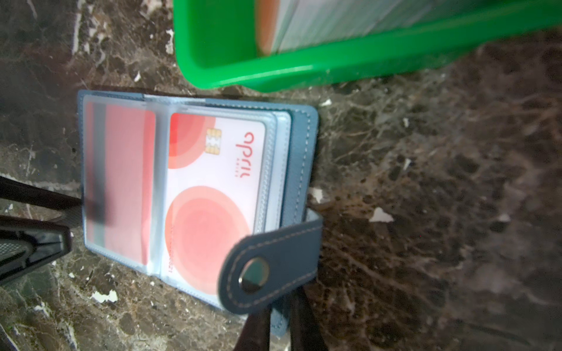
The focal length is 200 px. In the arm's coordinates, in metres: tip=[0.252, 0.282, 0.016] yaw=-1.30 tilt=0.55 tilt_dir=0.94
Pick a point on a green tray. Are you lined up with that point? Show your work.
Green tray: at (410, 44)
Spot straight below the gripper: (283, 286)
Offset right in the image ~ 0.043 m
Offset up in the image ~ 0.079 m
Image right, in the arm's axes = (cos(yaw), sin(yaw)) = (cos(-1.30), sin(-1.30)) = (0.267, -0.964)
Image up, in the arm's axes = (-sin(yaw), cos(yaw)) = (0.964, 0.267)
Move = offset right * image right + offset up * image up = 0.043 * (0.267, -0.964) + 0.079 * (0.964, 0.267) = (0.088, -0.020) m
New position = tip + move = (0.252, 0.282) + (0.088, -0.020) = (0.340, 0.262) m
Length of the move = sqrt(0.088**2 + (-0.020)**2) = 0.090 m
Lined up (within 0.02 m)? 0.090 >= 0.02, so no
